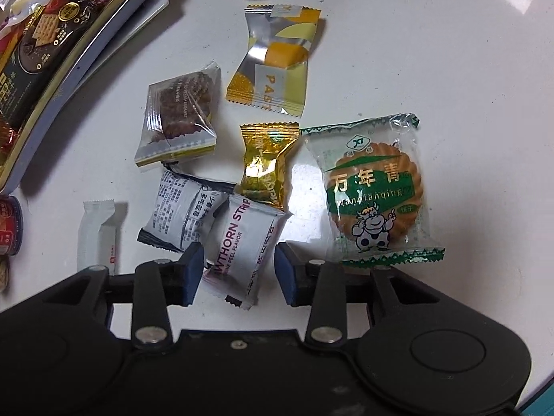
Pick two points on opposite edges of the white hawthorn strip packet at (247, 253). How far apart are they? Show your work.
Actual span ≈ 2.7 cm
Endpoints: (219, 244), (265, 259)
Span in the image = sqrt((265 - 219)^2 + (259 - 244)^2) = 48 px
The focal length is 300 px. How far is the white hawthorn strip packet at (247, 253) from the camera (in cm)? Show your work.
Distance = focal length * actual span / span in the image = 300 * 2.7 / 48 = 16.9 cm
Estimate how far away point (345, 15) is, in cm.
17.4
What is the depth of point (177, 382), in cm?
4.3
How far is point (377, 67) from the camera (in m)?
0.162
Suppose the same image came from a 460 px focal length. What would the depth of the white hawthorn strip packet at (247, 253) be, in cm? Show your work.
Distance = focal length * actual span / span in the image = 460 * 2.7 / 48 = 25.9 cm
